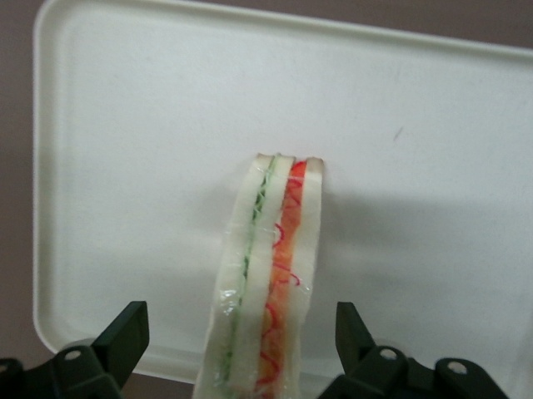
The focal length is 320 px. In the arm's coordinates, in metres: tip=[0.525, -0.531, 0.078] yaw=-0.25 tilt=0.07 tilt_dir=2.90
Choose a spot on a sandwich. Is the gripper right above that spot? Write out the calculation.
Sandwich: pixel (265, 287)
Going straight down, the gripper lands at: (244, 307)
Gap right in the image ≈ 0.011 m
Gap up in the image ≈ 0.010 m
Image right, in the arm's axes = (cos(yaw), sin(yaw)) = (cos(-0.25), sin(-0.25)) = (0.969, -0.247)
Image up, in the arm's axes = (-sin(yaw), cos(yaw)) = (0.247, 0.969)
Move = gap right × image right + gap up × image up = 0.011 × (0.969, -0.247) + 0.010 × (0.247, 0.969) = (0.013, 0.007) m
Target = tip + move = (0.525, -0.531) + (0.013, 0.007) = (0.538, -0.524) m
Length of the move = √(0.013² + 0.007²) = 0.015 m
Lined up (within 0.02 m)? 0.015 < 0.02, so yes
